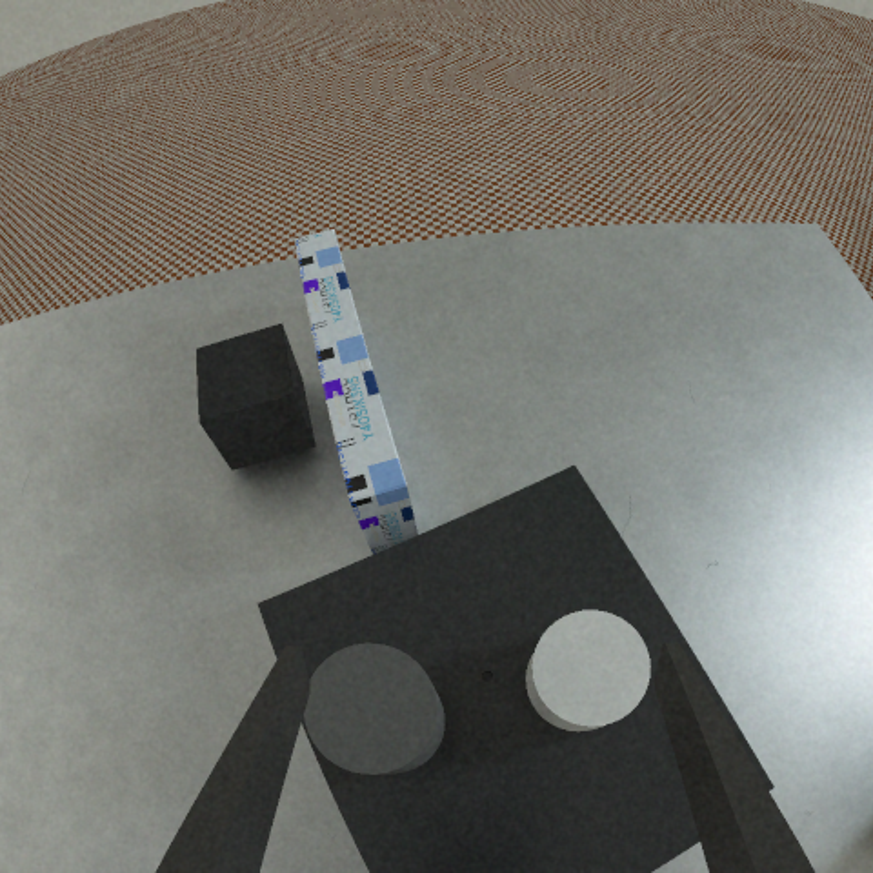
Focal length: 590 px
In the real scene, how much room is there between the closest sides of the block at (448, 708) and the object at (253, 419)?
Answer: 7.6 cm
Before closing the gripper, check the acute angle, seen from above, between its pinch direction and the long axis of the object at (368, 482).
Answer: 72 deg
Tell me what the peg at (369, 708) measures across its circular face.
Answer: 4.0 cm
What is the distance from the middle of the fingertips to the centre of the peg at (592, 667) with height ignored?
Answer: 4.1 cm
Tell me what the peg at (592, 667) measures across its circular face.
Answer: 4.1 cm
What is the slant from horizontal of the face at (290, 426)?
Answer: 90 deg
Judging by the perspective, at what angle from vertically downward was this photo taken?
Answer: 32 deg
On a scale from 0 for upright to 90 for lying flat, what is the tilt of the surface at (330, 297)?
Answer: 90 deg
